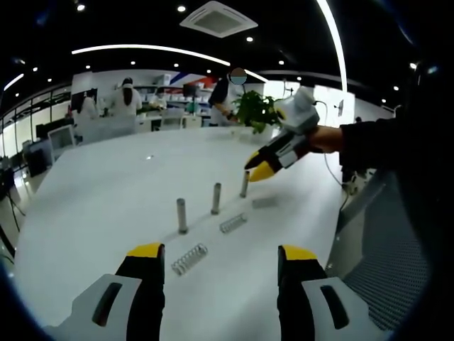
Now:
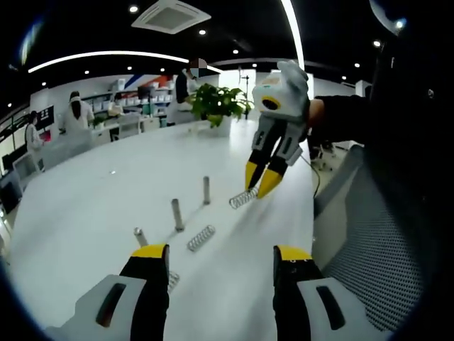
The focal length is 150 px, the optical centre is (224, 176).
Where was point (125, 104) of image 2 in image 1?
[169, 99]
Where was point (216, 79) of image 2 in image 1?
[261, 88]
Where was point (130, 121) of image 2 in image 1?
[173, 115]
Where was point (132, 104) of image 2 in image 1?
[176, 100]
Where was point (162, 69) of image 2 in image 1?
[209, 71]
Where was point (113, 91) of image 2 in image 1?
[158, 85]
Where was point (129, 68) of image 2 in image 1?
[176, 65]
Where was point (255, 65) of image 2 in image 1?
[299, 78]
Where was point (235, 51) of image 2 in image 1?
[281, 62]
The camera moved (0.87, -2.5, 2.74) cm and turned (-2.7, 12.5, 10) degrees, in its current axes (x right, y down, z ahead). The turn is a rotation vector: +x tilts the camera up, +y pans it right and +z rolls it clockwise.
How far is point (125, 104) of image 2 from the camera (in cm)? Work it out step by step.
In image 1: (169, 99)
Lens distortion: too large to triangulate
Depth ~ 339.3 cm
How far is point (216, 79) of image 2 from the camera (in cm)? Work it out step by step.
In image 1: (261, 88)
Lens distortion: too large to triangulate
Depth ~ 457.9 cm
